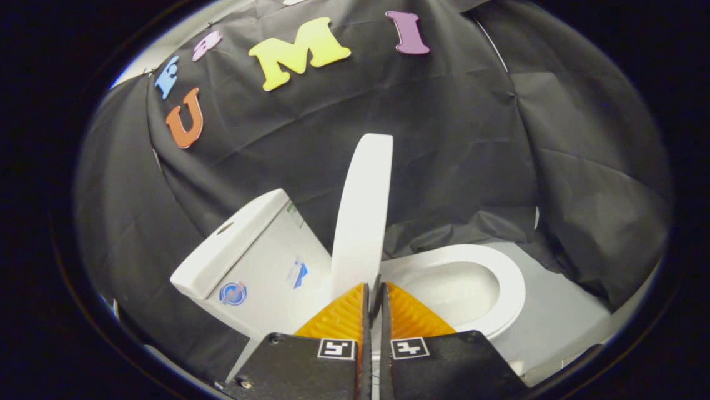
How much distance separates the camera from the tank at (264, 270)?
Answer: about 34.5 cm
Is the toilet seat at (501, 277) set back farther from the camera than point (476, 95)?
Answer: no
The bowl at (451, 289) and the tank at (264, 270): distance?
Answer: about 47.0 cm
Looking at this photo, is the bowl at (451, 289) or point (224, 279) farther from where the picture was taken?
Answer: the bowl at (451, 289)
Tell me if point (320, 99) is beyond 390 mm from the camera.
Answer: yes
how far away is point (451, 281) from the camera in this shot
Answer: about 45.7 cm
